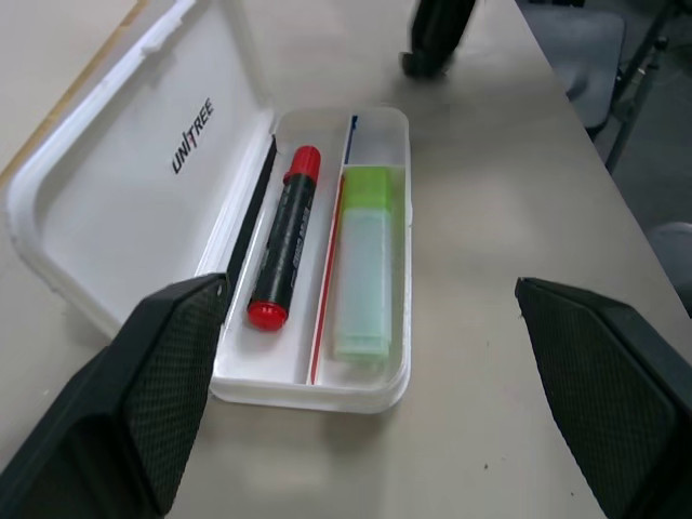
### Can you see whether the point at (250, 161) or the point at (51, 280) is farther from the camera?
The point at (250, 161)

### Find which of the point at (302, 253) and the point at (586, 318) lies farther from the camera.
The point at (302, 253)

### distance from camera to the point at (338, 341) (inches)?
6.5 inches

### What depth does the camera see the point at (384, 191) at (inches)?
8.0 inches

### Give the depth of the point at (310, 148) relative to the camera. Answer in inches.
9.1 inches

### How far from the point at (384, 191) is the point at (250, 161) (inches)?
2.8 inches

